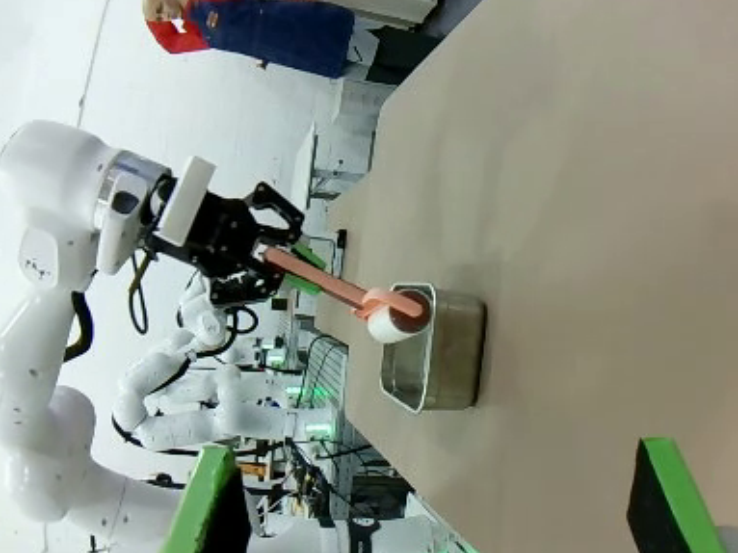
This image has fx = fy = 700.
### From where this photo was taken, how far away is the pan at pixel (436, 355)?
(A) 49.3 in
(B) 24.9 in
(B)

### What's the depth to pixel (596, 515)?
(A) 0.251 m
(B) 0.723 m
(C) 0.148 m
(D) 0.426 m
(D)

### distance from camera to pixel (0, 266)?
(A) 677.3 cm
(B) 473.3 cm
(B)

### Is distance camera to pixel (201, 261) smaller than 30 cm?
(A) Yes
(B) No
(B)

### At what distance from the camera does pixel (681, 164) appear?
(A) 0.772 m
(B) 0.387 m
(B)

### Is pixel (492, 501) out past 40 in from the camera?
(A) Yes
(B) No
(B)

